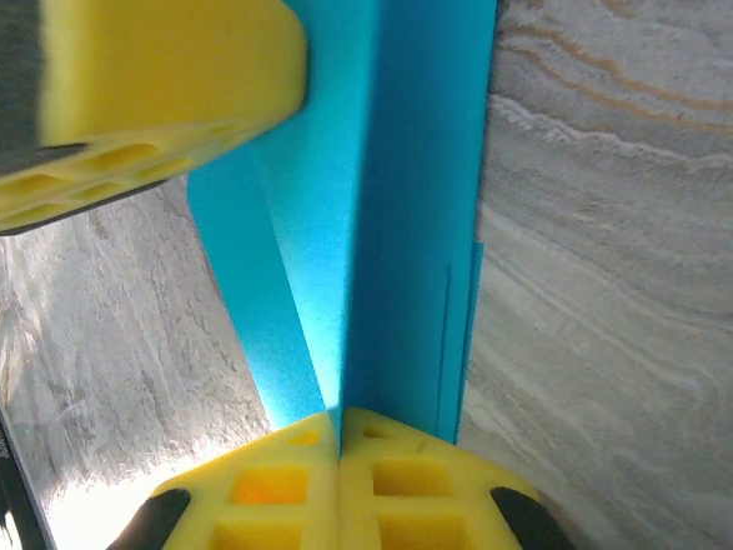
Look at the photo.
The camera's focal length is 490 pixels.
Relative to my fingers, the folded paper located at [415, 188] is on my right.
Along the gripper's pointing direction, the folded paper located at [415, 188] lies ahead of the fingertips by 10 mm.
